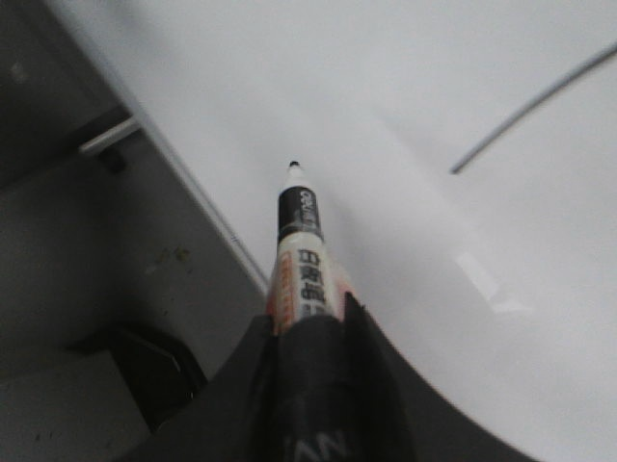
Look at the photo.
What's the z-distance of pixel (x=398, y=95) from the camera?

0.248 m.

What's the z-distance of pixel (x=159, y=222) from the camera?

1.158 m.

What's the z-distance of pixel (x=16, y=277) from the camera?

1.095 m.

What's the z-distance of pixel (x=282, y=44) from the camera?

0.295 m.

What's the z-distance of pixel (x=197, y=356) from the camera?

1.051 m.

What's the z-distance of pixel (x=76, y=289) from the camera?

1.092 m.

